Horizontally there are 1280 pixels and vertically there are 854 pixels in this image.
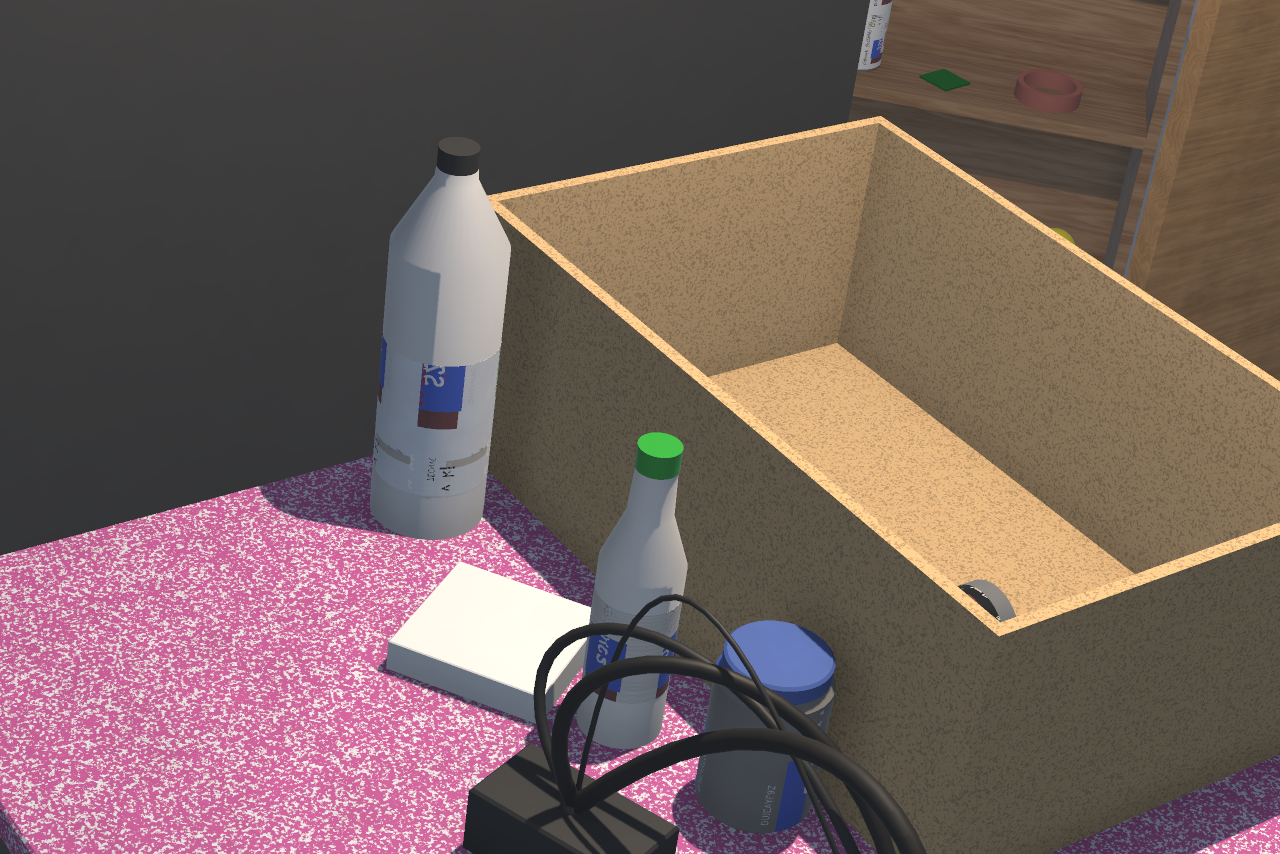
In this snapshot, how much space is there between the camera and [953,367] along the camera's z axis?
206.6 centimetres

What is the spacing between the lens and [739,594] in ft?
5.583

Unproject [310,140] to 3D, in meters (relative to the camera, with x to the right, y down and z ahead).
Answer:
(-0.287, -0.250, 2.146)

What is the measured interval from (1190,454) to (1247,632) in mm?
237

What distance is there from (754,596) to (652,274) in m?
0.409

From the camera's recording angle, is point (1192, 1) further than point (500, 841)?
Yes

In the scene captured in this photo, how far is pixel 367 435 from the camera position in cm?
236.6

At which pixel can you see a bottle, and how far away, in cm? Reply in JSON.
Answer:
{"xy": [440, 353], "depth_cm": 178.1}

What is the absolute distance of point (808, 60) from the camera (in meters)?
2.458

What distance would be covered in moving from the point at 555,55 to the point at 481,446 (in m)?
0.546

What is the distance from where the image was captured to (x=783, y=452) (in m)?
1.623

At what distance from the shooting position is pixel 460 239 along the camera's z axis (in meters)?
1.745

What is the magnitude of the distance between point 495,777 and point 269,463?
804 millimetres

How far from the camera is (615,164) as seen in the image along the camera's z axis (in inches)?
93.53

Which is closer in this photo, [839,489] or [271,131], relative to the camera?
[839,489]

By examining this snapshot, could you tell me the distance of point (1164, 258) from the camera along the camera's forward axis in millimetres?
3069

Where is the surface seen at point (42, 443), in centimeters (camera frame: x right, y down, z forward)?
(-52.0, 1.4, 214.4)
